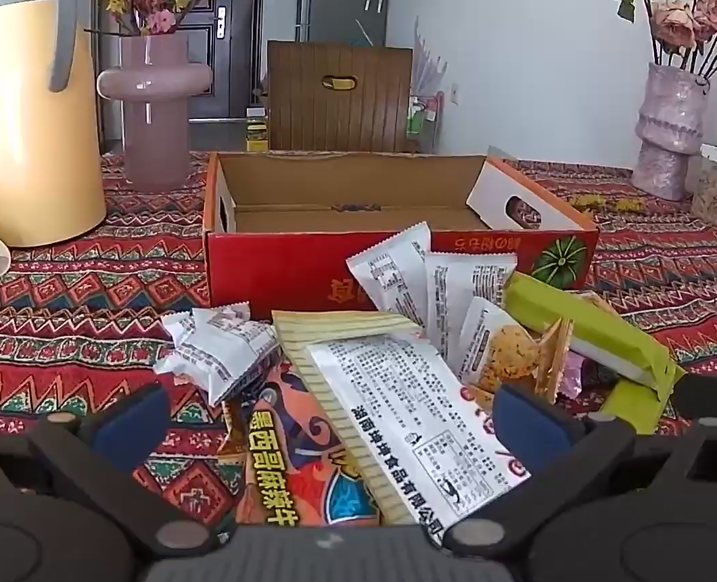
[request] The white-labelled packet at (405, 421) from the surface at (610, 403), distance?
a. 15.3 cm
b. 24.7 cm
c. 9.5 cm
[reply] a.
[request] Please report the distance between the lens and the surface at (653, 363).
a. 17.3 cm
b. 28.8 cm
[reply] b.
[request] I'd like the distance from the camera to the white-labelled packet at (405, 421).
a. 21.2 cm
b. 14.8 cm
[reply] a.
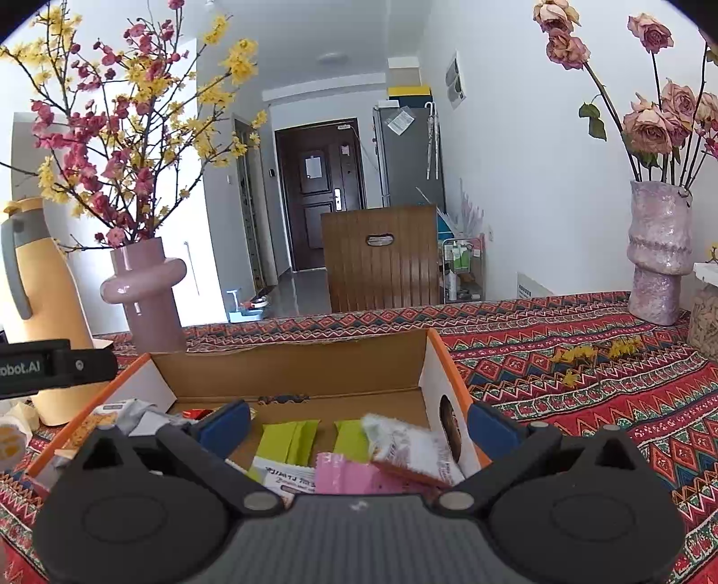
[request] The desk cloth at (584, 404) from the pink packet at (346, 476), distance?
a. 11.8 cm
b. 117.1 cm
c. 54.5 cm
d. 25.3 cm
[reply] d.
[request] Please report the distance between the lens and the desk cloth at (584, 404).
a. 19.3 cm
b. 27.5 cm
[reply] b.
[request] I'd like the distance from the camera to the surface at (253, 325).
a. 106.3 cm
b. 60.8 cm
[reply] b.
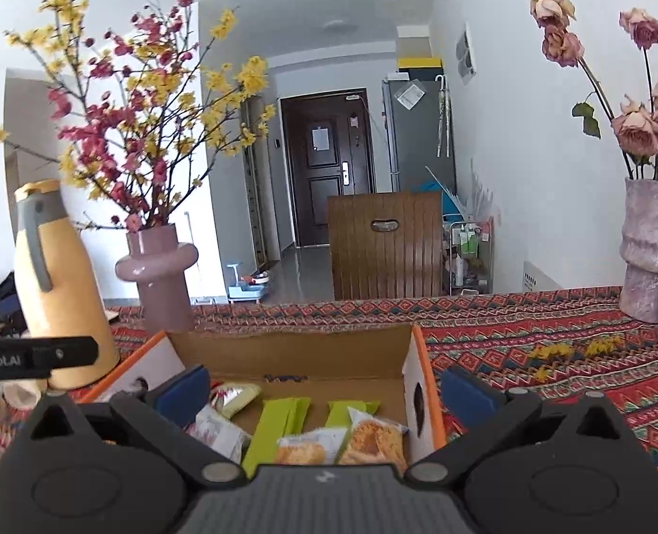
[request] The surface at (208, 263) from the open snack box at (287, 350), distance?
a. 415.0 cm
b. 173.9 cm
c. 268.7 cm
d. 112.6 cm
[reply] c.
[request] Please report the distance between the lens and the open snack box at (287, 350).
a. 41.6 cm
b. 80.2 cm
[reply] a.
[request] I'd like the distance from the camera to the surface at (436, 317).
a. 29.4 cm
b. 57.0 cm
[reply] b.
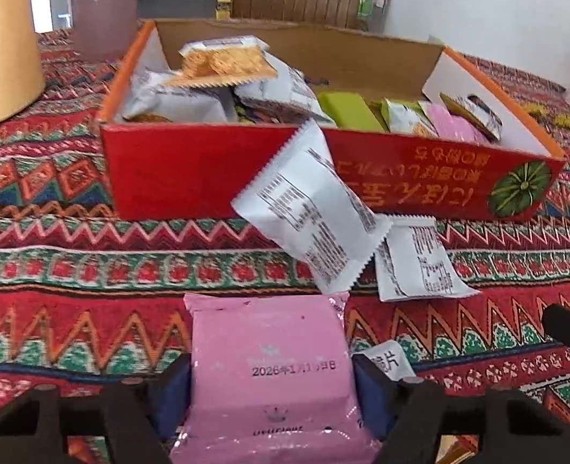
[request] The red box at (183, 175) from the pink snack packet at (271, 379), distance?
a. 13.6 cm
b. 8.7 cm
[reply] a.
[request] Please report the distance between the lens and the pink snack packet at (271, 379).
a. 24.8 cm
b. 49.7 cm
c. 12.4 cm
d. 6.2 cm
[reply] c.
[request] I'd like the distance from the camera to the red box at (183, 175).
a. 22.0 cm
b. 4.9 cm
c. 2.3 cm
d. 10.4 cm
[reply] a.
